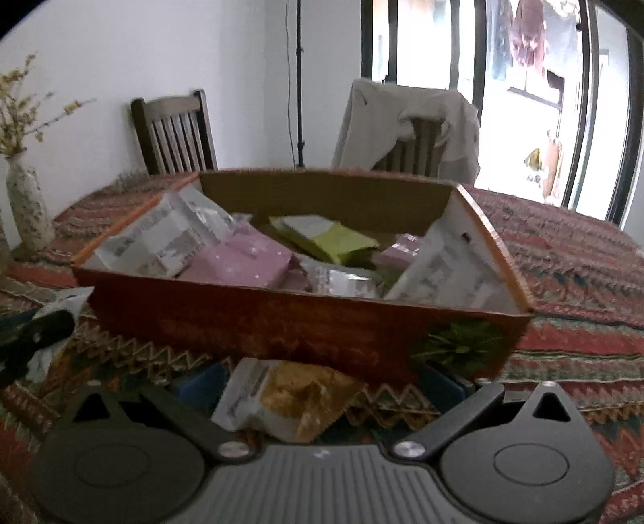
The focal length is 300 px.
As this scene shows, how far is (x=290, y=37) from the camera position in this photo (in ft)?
3.999

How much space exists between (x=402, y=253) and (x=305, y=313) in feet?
0.299

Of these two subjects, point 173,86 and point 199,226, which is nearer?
point 199,226

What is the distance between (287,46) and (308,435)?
6.183ft

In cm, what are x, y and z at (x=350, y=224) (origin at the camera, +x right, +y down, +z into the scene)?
(3.3, -8.2, 36.3)

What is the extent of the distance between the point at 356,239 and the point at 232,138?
1350mm

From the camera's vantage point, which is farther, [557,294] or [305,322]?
[557,294]

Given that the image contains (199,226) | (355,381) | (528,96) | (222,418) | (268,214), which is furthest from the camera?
(528,96)

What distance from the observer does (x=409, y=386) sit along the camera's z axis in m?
0.183

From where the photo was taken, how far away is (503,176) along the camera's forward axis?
296.8cm

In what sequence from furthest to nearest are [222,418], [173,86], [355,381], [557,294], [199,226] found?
1. [173,86]
2. [557,294]
3. [199,226]
4. [355,381]
5. [222,418]

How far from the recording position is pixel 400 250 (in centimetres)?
20.9

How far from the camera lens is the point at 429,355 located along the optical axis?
0.529 ft

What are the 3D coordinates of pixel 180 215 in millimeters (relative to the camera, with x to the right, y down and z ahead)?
(-113, -60, 212)

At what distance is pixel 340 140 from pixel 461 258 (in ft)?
3.510

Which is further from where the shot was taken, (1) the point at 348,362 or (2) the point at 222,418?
(1) the point at 348,362

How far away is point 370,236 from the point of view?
0.349 m

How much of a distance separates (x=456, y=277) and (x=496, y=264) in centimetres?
4.7

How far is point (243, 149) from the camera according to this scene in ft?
4.762

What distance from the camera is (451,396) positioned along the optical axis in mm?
97

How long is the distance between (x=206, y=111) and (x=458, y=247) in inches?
46.30

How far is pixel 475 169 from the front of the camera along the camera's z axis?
93.9cm

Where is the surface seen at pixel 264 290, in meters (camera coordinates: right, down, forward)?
(-0.030, 0.000, 0.149)
